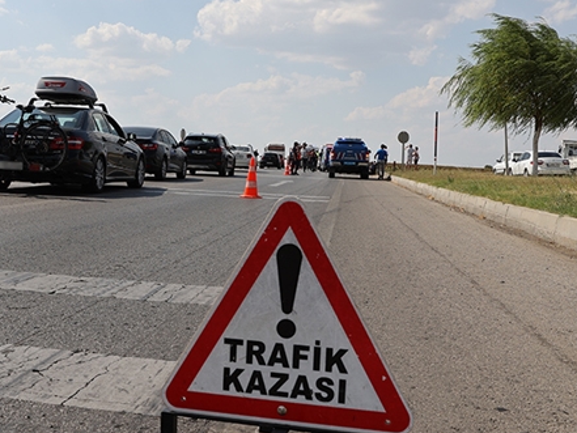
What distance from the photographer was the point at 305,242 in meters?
2.96

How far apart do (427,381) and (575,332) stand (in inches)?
67.7

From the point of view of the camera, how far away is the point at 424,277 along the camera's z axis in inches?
283

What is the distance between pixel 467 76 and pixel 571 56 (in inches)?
203

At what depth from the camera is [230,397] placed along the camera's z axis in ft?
9.75

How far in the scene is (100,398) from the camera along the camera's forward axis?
3.45 meters

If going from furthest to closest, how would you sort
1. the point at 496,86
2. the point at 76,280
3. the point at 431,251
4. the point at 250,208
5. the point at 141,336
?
1. the point at 496,86
2. the point at 250,208
3. the point at 431,251
4. the point at 76,280
5. the point at 141,336

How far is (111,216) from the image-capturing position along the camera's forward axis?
37.0ft

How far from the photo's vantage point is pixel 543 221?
11.4 meters

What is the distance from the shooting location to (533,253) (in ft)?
30.9

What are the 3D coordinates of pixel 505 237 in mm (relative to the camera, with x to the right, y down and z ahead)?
(2871, 283, 11158)

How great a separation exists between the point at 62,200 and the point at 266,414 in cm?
1123

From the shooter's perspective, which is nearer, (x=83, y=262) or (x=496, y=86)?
(x=83, y=262)

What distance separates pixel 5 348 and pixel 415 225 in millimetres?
9039

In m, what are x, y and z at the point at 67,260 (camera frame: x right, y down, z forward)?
(-1.95, 0.39, 7.07)

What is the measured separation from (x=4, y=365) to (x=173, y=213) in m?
8.52

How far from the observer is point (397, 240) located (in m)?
10.2

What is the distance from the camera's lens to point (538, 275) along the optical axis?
25.2ft

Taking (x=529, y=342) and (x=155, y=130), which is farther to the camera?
(x=155, y=130)

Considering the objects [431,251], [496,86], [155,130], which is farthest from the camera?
[496,86]

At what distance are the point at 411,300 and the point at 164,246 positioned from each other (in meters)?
3.24

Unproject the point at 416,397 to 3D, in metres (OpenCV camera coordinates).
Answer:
(0.58, 0.82, 3.75)

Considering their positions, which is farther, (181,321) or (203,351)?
(181,321)
